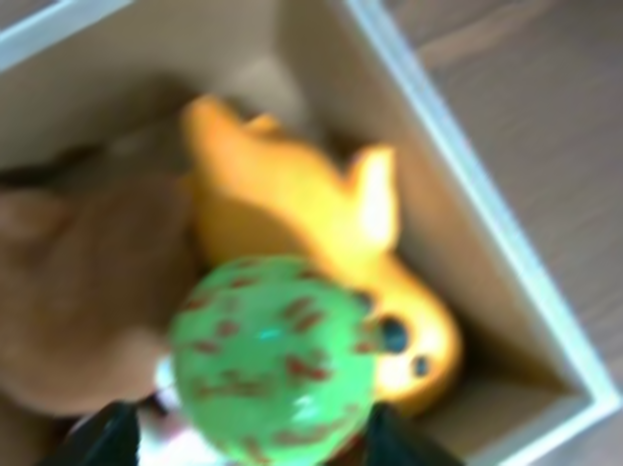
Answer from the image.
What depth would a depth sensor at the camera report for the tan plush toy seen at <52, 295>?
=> 0.157 m
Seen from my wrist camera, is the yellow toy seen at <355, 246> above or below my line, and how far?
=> 0.001 m up
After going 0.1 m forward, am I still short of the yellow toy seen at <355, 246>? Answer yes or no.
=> no
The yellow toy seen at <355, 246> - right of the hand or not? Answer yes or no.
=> yes
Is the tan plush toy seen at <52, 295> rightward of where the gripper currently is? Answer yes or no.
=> no
